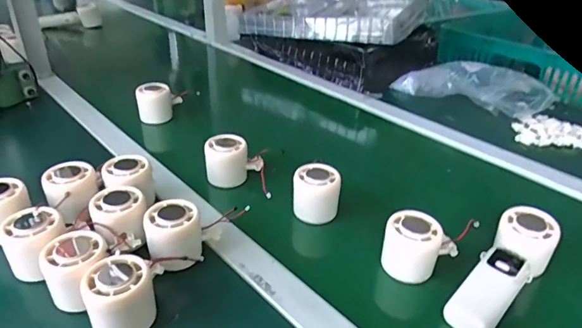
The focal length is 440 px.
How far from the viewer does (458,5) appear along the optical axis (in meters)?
1.666

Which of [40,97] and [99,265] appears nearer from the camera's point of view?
[99,265]

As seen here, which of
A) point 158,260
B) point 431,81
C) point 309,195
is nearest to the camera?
point 158,260

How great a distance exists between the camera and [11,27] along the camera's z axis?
982mm

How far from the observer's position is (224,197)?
603mm

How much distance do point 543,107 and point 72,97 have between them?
87.5cm

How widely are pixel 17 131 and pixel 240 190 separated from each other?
0.425 meters

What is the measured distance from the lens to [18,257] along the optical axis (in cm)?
41.3

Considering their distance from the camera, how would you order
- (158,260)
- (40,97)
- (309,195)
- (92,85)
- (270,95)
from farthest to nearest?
(92,85) > (270,95) > (40,97) > (309,195) > (158,260)

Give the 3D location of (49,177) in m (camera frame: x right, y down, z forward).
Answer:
(-0.272, 0.015, 0.498)

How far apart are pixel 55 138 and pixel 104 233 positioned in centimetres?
38.2

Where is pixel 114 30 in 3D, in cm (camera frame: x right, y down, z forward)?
(-53.9, -40.7, 134.9)

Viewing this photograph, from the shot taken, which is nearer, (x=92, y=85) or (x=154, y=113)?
(x=154, y=113)

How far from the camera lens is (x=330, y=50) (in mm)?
950

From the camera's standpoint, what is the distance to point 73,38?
126.9 cm

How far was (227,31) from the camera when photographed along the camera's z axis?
1267 mm

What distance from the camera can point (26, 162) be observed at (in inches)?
29.28

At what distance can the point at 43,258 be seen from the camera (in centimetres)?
39.1

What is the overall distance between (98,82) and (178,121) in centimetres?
86.9

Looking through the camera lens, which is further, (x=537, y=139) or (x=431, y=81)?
(x=431, y=81)

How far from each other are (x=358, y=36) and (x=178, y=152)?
0.444 metres

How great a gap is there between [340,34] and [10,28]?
2.388 ft

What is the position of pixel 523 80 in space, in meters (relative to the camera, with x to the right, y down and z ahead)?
(0.420, -0.151, 0.797)
